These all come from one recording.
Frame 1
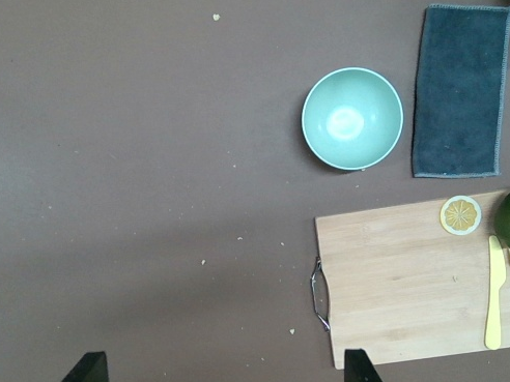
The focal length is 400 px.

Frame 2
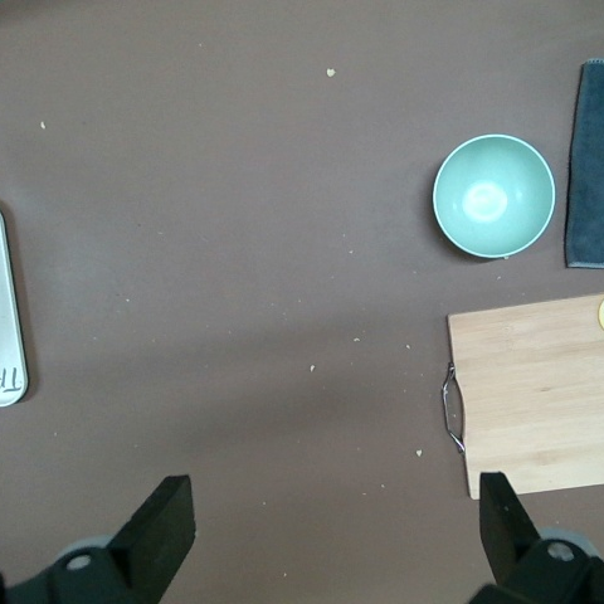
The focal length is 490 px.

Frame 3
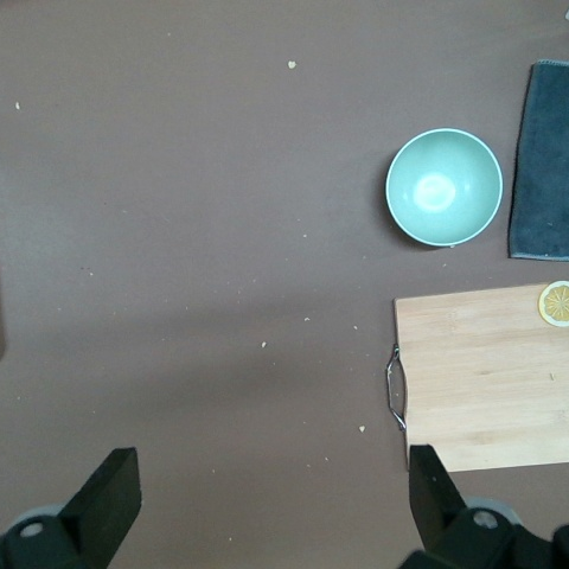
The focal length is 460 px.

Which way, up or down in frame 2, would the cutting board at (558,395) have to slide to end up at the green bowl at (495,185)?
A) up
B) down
A
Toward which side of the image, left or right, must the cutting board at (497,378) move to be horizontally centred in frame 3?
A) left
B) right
A
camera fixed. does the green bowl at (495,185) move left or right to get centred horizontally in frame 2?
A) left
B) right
A
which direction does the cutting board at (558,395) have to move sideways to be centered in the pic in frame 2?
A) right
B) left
B
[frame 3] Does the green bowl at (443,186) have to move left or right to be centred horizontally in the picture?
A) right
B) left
B
